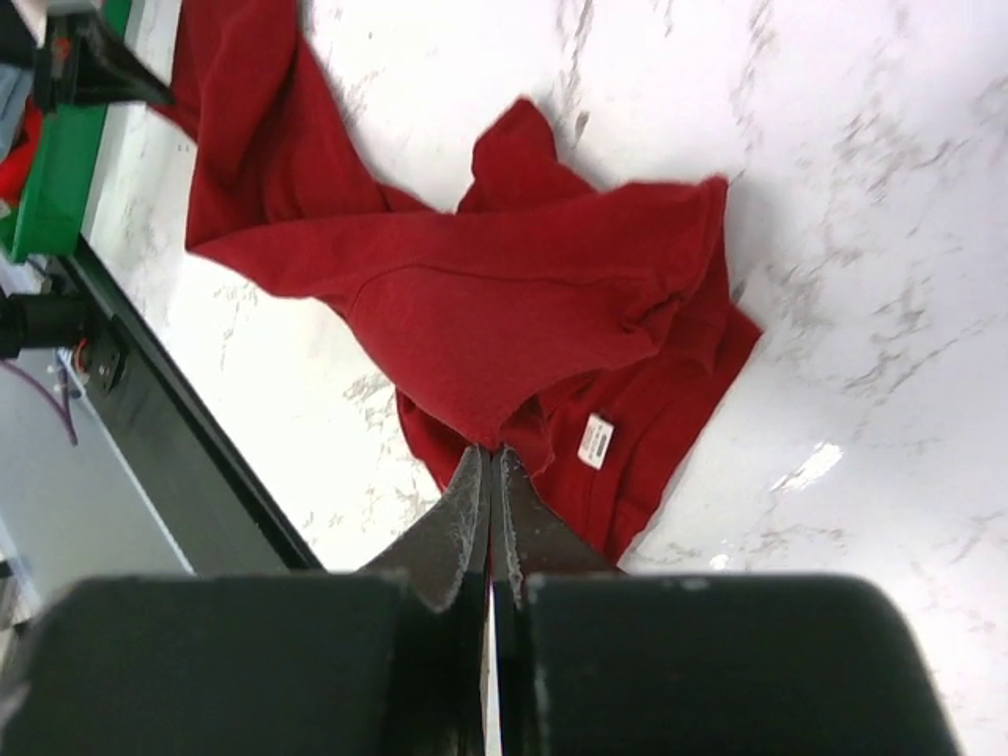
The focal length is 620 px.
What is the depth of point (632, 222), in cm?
30.2
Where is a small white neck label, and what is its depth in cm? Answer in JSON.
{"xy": [596, 437], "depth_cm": 33.3}
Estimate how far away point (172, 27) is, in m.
0.557
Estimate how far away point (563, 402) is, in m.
0.339
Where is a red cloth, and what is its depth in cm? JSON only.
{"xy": [541, 307], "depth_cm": 32.1}
